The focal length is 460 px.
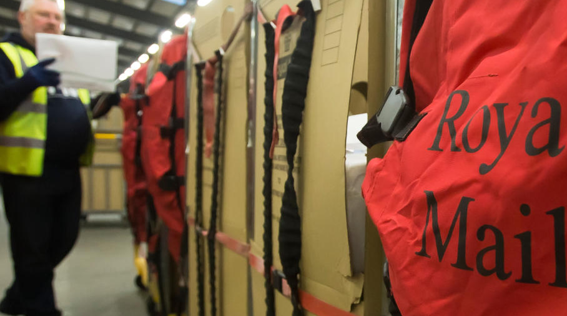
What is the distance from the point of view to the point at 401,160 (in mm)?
543

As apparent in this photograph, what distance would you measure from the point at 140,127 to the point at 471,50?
1.96 meters

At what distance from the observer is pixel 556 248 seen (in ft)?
1.21

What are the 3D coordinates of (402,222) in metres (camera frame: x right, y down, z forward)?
(0.13, 0.07, 0.51)

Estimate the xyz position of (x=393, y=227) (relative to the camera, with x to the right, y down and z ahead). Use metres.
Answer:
(0.12, 0.08, 0.52)

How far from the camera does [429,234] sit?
0.46 m

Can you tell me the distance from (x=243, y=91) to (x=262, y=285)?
19.9 inches

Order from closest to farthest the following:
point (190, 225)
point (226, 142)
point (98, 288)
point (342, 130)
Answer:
1. point (342, 130)
2. point (226, 142)
3. point (190, 225)
4. point (98, 288)

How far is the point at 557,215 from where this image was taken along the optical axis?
0.36 metres

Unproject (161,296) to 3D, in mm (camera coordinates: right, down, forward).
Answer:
(-584, 662, 2148)

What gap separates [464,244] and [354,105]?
1.21 ft

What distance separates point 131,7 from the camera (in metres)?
9.47

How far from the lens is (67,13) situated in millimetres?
10858

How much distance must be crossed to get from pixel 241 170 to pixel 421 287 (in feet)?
2.65

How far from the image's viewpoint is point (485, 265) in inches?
16.0

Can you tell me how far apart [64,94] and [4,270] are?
2.07 meters

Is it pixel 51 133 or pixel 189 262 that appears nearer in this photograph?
pixel 189 262

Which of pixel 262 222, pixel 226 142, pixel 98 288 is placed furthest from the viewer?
pixel 98 288

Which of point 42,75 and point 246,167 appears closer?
point 246,167

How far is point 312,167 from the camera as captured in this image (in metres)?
0.84

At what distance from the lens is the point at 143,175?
7.92 feet

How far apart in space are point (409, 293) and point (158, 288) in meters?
1.94

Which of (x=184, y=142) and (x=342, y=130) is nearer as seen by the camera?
(x=342, y=130)
